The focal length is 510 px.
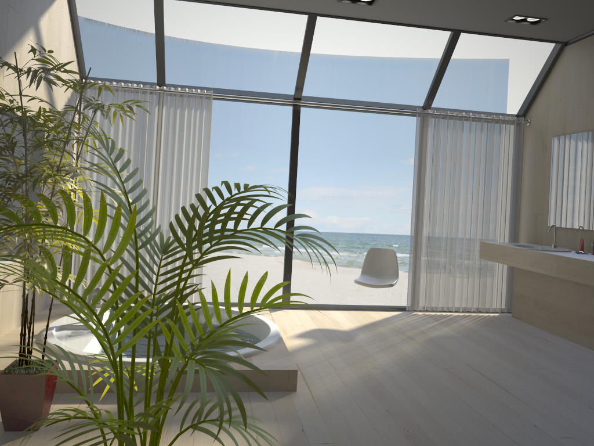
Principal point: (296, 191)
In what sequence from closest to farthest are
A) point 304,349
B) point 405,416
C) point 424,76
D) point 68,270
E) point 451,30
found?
point 68,270 → point 405,416 → point 304,349 → point 451,30 → point 424,76

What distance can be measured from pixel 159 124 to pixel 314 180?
1085cm

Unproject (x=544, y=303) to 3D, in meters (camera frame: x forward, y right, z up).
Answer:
(4.85, 2.34, -1.05)

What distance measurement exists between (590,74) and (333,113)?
11185 mm

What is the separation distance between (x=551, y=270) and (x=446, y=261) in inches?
51.0

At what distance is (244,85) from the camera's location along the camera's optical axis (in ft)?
50.4

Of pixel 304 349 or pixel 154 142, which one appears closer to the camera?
pixel 304 349

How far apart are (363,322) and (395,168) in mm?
11133

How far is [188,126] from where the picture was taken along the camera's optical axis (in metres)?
4.90

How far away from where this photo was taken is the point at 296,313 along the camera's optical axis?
196 inches

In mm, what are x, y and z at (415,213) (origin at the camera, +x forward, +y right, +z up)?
(5272, 1212, -224)

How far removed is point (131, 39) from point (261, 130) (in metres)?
4.41

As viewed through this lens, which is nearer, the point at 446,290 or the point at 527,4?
the point at 527,4

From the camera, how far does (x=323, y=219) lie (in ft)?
51.0

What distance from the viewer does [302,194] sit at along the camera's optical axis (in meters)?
15.6

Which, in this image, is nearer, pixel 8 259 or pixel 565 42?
pixel 8 259

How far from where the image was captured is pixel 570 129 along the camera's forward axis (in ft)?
15.8

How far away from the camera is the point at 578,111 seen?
4742 millimetres

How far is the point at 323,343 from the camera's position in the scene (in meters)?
3.99

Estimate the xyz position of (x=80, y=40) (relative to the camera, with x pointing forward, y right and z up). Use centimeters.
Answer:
(461, -195, 136)

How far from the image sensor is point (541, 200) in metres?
5.19

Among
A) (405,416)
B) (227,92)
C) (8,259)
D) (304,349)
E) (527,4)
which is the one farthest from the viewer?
(227,92)

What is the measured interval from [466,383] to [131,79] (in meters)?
13.0
